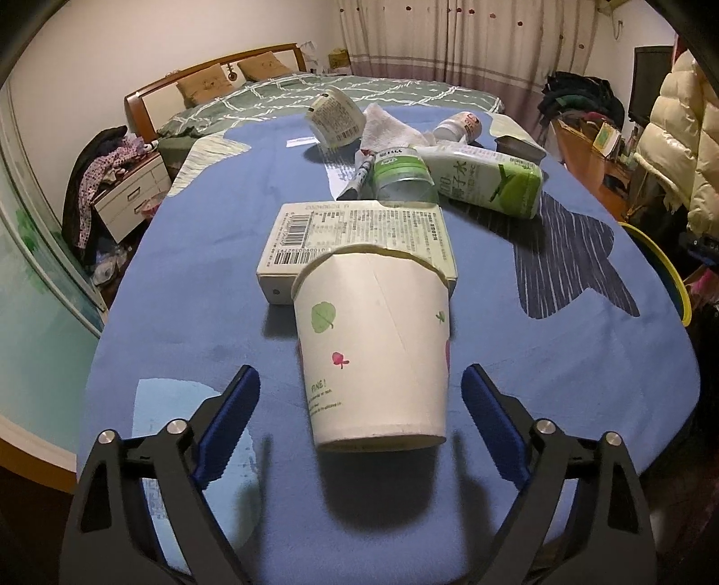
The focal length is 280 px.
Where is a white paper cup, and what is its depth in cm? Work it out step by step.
Pixel: (370, 307)
Edges: (300, 349), (448, 345)
Size in the image = √((448 − 300)² + (349 − 345)²) = 148 px
True size ≈ 6.3 cm
Depth = focal length × true size / size in the image = 280 × 6.3 / 148 = 11.9 cm
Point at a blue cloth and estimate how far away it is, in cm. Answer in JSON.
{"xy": [415, 516], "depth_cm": 9.8}
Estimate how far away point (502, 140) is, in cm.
30.9
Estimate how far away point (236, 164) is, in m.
0.331
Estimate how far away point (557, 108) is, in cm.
137.2
